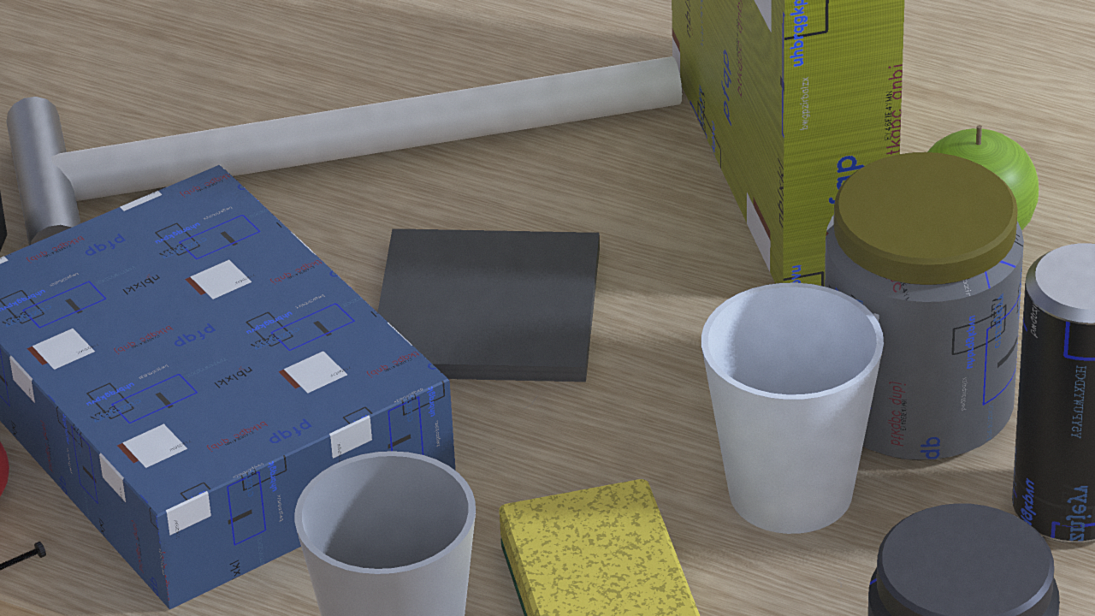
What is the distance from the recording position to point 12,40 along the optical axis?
196.1cm

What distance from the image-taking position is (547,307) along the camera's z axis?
5.761 ft

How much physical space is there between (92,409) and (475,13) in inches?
16.53

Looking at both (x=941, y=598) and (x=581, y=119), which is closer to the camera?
(x=941, y=598)

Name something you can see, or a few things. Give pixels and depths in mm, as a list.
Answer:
- box (201, 379): 1650 mm
- cup (791, 435): 1592 mm

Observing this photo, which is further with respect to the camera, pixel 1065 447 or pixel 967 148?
pixel 967 148

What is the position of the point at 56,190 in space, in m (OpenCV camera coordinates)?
(-0.243, -0.058, 1.814)

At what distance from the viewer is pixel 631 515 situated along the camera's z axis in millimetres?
1617

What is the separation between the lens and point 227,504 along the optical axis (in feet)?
5.257

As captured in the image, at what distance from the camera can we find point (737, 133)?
1798mm

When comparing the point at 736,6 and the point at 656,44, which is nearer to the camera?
the point at 736,6

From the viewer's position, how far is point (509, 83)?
187.3 centimetres

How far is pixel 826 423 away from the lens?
1590 mm

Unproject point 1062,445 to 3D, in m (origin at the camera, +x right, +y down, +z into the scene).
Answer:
(0.223, 0.059, 1.590)

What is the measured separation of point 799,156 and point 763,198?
0.058m

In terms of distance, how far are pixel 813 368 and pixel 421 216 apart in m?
0.263

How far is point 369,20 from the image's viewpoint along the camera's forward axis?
1.964m

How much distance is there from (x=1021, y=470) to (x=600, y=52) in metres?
0.417
